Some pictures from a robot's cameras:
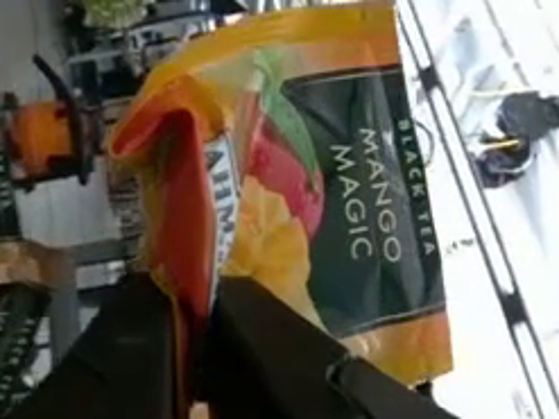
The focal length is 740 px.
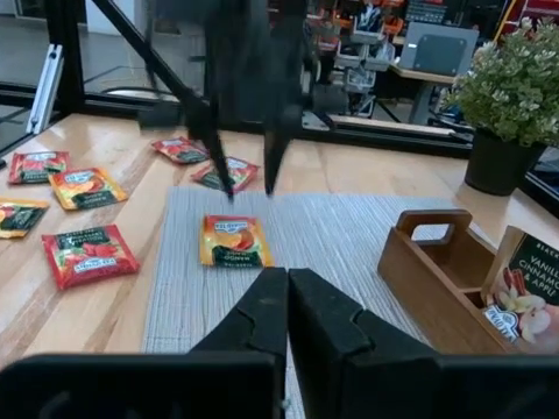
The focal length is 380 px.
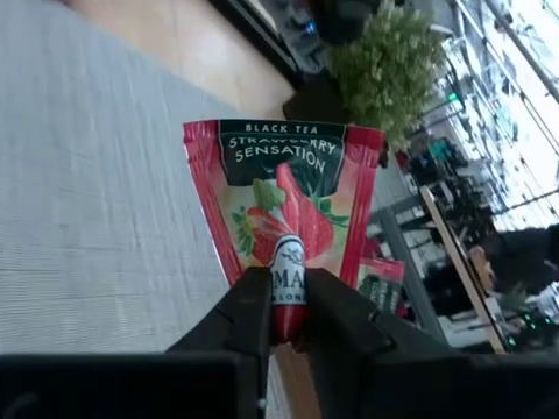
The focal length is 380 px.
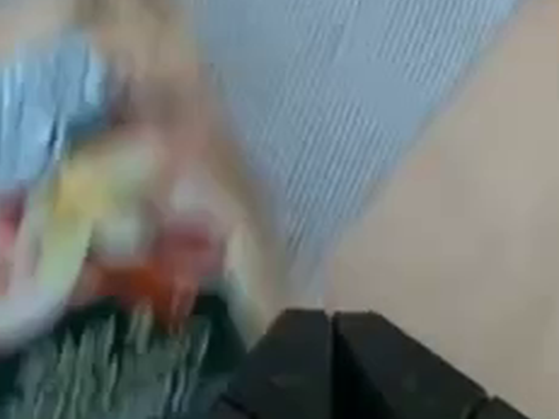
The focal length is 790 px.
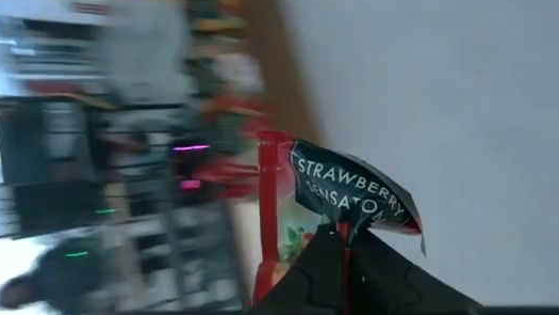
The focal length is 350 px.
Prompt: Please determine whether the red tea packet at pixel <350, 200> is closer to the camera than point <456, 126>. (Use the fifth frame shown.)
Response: yes

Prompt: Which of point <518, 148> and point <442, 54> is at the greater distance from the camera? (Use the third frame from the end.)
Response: point <518, 148>

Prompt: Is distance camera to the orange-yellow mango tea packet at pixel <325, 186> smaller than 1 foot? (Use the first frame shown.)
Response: yes

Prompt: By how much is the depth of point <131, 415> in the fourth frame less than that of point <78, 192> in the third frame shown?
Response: 0.2 feet

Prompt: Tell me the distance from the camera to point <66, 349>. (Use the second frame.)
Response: 0.8 feet

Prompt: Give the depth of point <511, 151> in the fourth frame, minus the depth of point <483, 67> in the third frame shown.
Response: -12.9 feet

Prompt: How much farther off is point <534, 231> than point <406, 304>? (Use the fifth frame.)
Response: 0.4 feet

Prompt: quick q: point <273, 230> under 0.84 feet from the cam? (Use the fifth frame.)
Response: yes

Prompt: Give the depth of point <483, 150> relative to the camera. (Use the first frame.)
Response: 13.2 feet

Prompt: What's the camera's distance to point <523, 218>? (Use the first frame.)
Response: 12.7 feet

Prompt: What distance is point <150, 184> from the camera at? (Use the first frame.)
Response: 0.3 feet

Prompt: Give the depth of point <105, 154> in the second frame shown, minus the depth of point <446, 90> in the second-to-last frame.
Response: 1.2 feet

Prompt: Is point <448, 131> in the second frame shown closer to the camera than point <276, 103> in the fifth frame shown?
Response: no

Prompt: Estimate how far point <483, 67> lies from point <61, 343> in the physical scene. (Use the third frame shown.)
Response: 15.6 feet

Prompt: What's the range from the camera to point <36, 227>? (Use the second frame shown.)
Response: 1.1 feet

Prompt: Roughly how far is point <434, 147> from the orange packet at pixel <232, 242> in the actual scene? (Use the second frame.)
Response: 1.5 feet

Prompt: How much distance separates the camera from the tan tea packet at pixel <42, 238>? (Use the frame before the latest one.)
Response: 0.4 feet

